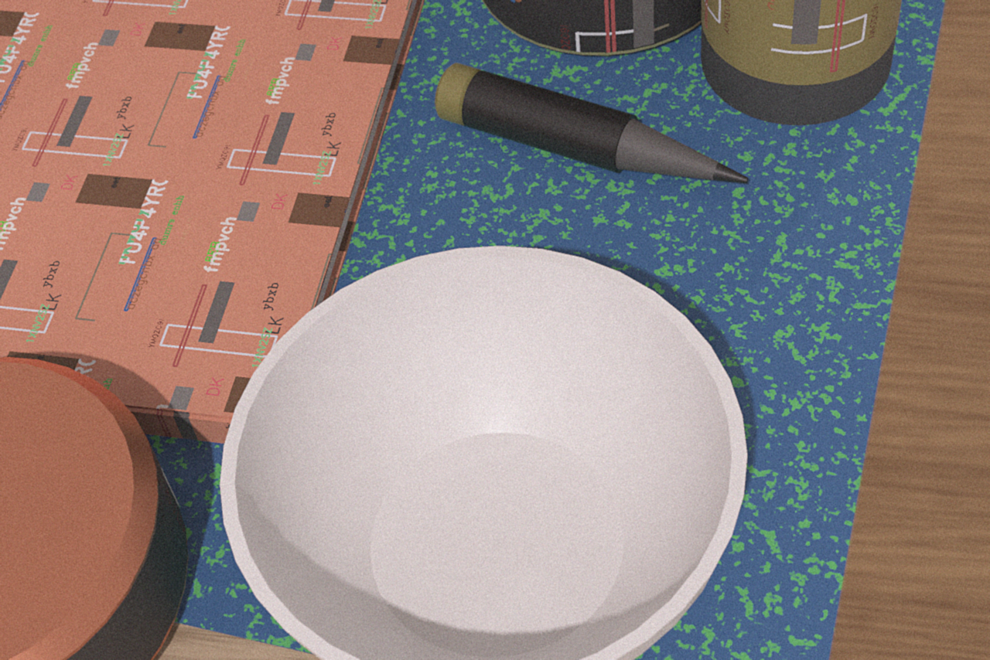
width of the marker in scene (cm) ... 1.5
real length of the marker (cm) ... 8.5
